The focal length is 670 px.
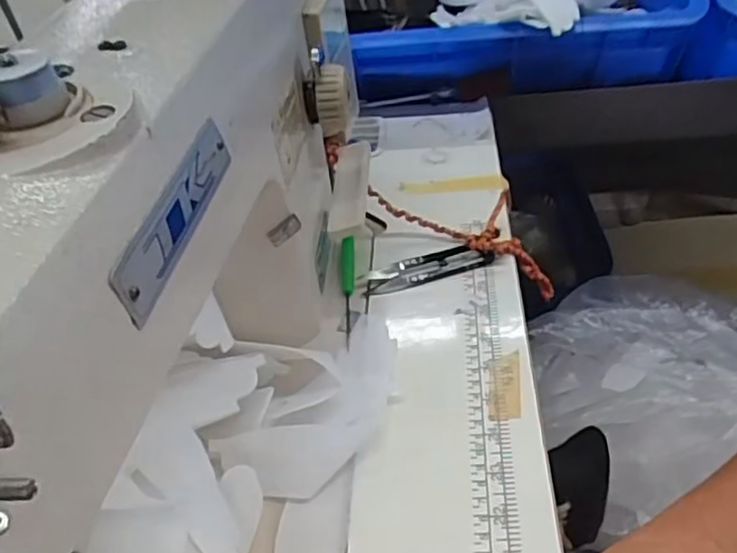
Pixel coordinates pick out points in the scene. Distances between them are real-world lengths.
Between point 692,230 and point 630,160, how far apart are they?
17.7cm

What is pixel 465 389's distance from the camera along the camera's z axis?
404 millimetres

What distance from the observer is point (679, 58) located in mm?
643

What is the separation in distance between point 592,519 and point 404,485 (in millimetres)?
356

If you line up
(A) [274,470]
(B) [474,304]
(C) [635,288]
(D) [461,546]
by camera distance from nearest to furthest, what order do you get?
1. (D) [461,546]
2. (A) [274,470]
3. (B) [474,304]
4. (C) [635,288]

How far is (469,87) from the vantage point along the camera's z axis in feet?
2.216

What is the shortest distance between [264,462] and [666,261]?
1.023 m

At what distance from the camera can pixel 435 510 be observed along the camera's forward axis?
13.69 inches

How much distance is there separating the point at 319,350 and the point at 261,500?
0.357 feet

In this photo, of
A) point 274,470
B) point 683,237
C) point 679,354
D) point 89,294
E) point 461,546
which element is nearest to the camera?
point 89,294

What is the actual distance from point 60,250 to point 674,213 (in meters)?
1.296

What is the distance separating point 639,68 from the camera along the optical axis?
65.3 centimetres

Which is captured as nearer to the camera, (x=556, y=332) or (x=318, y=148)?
(x=318, y=148)

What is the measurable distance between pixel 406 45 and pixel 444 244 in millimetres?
235

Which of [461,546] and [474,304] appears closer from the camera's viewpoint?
[461,546]

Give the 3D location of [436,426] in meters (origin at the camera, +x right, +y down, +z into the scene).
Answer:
(0.040, 0.087, 0.385)

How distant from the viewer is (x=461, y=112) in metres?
0.665

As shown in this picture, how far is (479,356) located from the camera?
0.422m

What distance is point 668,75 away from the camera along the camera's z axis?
26.02 inches

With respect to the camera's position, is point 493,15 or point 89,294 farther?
point 493,15

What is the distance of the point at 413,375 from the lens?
0.418 m

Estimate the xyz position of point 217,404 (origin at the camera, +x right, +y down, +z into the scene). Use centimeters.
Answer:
(-8.4, 7.1, 38.3)

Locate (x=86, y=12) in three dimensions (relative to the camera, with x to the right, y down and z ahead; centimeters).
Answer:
(-18.4, -17.4, 45.6)
